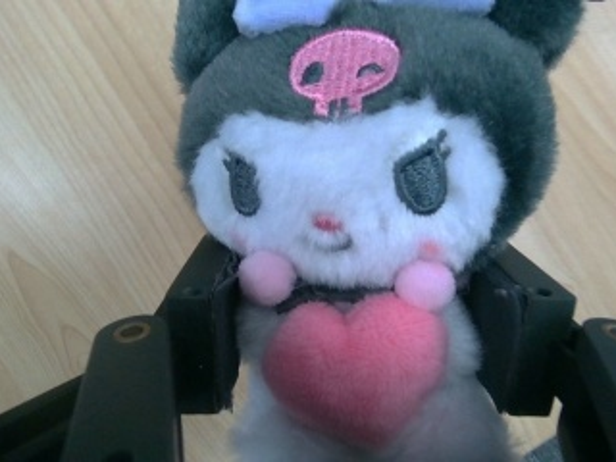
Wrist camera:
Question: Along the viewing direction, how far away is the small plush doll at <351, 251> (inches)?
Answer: ~2.9 in

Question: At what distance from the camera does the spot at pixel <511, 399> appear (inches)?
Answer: ~2.9 in

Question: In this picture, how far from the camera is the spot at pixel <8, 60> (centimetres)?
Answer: ~25.8 cm

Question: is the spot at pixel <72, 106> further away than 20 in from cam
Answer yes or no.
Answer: No

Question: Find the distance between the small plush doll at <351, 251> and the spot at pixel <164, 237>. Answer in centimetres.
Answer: ~21.4 cm

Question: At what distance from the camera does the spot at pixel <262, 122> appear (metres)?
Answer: ~0.072 m

